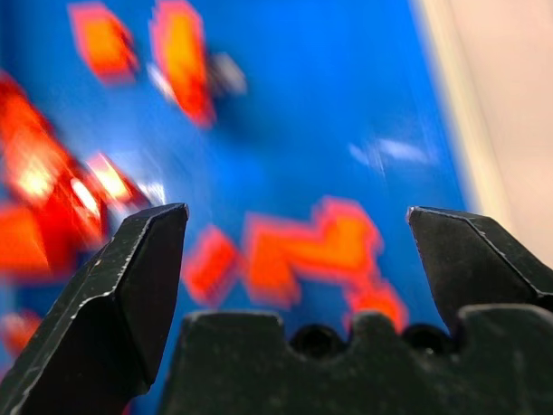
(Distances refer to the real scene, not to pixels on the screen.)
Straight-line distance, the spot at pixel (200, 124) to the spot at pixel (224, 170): 3.0 centimetres.
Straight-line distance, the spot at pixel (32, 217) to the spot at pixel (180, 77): 9.8 centimetres.
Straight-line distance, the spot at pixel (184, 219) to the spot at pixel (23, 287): 12.0 centimetres.
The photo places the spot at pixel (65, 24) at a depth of 20.3 centimetres.
